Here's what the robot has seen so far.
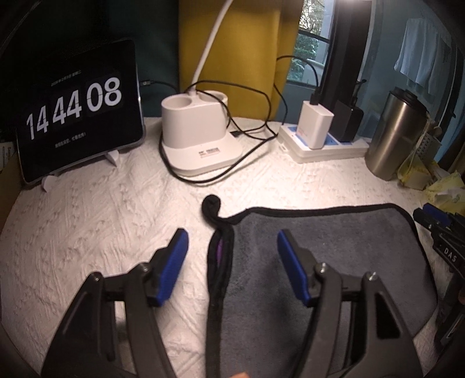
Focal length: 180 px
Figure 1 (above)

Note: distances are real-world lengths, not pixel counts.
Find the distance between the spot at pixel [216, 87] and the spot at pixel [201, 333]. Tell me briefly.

The distance is about 289 millimeters.

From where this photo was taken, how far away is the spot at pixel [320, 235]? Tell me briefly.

About 160 millimeters.

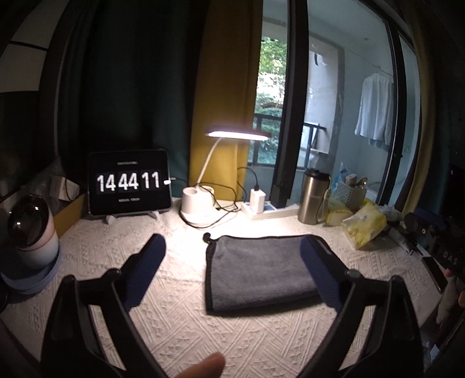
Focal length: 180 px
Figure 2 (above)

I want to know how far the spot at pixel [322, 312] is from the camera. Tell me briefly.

The camera is 225 millimeters from the spot at pixel [322, 312].

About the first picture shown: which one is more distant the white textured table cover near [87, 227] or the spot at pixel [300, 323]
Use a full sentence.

The farther one is the white textured table cover near [87, 227].

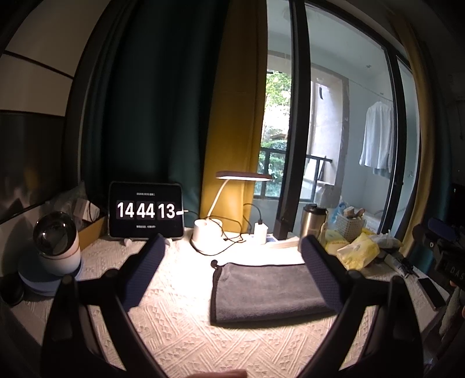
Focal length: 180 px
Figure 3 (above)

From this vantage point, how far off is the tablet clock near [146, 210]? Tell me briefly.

The depth is 517 millimeters.

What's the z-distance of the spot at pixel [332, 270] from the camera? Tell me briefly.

73 millimeters from the camera.

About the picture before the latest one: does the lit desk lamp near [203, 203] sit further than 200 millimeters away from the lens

Yes

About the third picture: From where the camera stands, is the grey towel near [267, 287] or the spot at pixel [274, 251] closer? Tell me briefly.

The grey towel near [267, 287] is nearer.

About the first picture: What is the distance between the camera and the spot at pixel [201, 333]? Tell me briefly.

That's 102 millimeters.

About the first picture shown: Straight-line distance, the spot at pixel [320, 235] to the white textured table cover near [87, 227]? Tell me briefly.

Close to 250 millimeters.

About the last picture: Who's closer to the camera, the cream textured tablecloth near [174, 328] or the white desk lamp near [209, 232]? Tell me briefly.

the cream textured tablecloth

